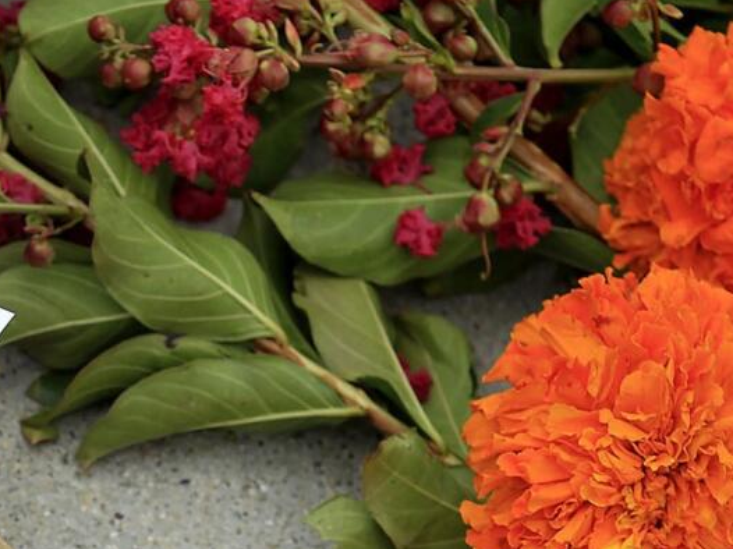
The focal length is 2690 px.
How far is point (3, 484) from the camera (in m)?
0.705
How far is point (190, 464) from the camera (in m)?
0.717
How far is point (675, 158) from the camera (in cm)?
66.7
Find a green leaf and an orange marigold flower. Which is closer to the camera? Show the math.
Green leaf: at (213, 403), depth ≈ 69.4 cm
Orange marigold flower: at (623, 467), depth ≈ 61.0 cm
Comparison: 61.0 < 69.4
Closer to the camera: orange marigold flower
